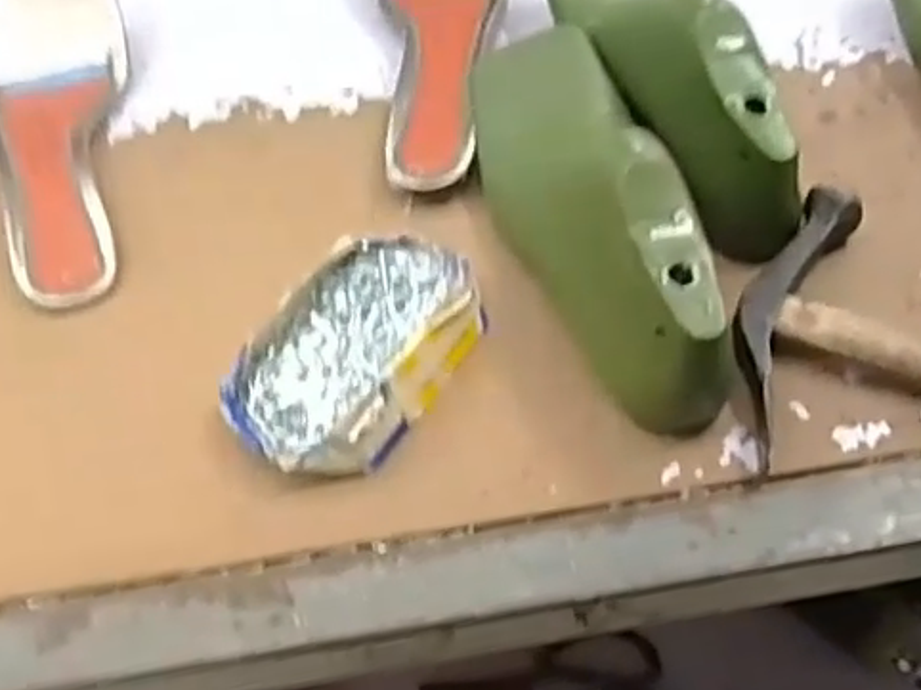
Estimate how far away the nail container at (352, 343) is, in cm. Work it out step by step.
Opposite edges: (450, 249), (262, 462)
Real size ≈ 13.3 cm
Size in pixels = √((450 − 262)² + (462 − 249)²) = 284 px
Focal length ≈ 1070 px
Depth = focal length × real size / size in pixels = 1070 × 13.3 / 284 = 50.1 cm
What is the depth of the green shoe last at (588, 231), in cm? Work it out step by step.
Opposite edges: (489, 51), (727, 402)
Real size ≈ 19.4 cm
Size in pixels = √((727 − 489)² + (402 − 51)²) = 424 px
Depth = focal length × real size / size in pixels = 1070 × 19.4 / 424 = 49.0 cm
